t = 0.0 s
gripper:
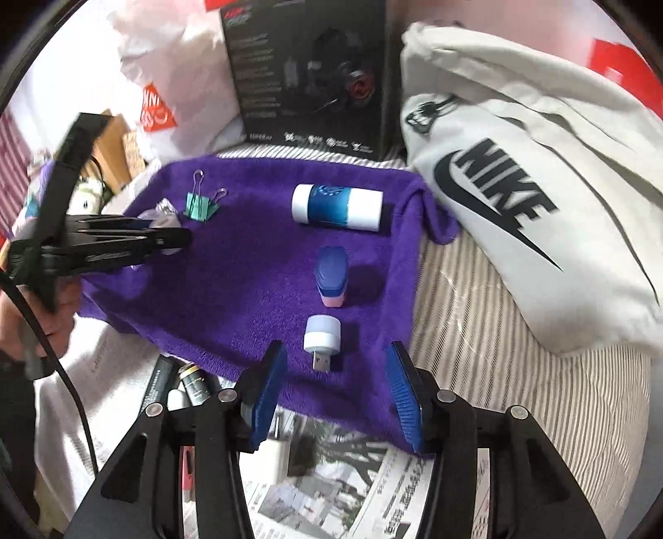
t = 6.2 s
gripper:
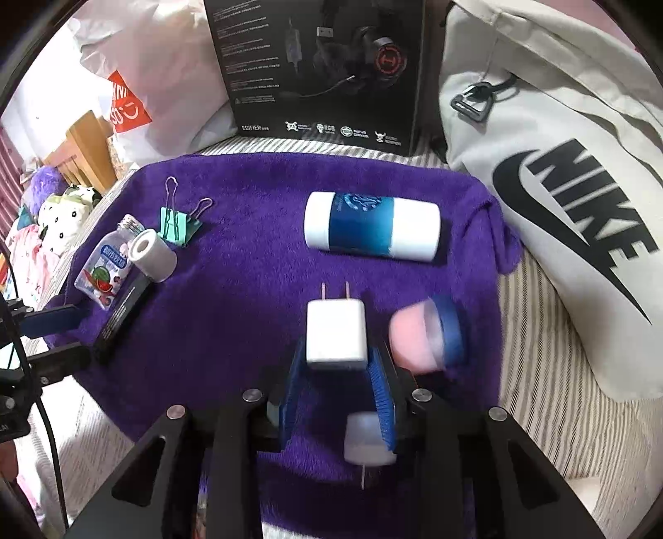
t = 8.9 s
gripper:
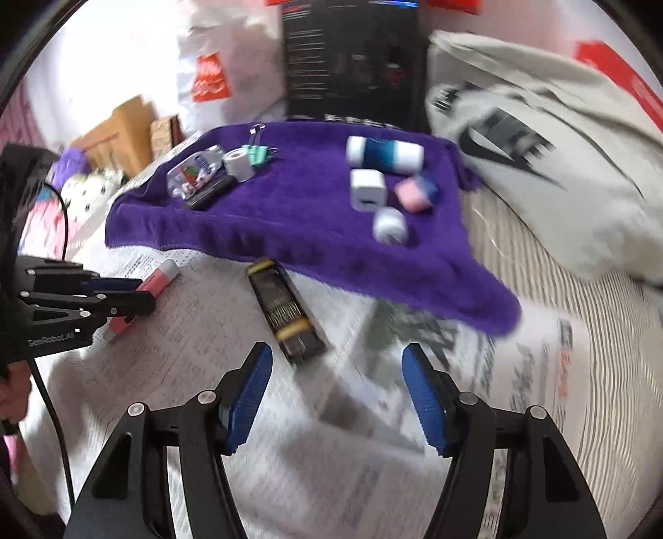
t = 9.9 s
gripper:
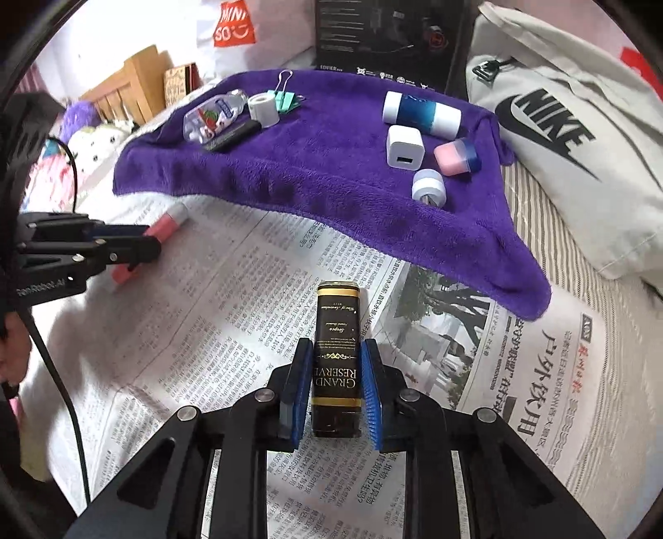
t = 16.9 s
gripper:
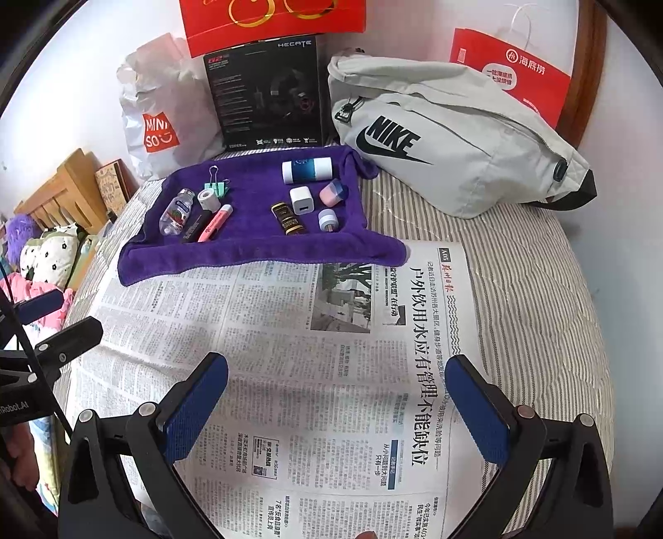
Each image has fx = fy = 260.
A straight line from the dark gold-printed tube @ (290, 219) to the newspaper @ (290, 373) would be 7 inches long.
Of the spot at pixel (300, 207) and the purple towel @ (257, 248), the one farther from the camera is the spot at pixel (300, 207).
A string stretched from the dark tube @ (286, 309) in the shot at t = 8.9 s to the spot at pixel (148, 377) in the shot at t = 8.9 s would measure 4 inches.
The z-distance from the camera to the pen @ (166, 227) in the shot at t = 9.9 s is 6 inches.
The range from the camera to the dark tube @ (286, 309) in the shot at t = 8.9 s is 6 inches.
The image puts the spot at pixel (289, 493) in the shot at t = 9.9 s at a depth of 3 inches.
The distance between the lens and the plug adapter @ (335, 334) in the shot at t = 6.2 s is 4 inches.
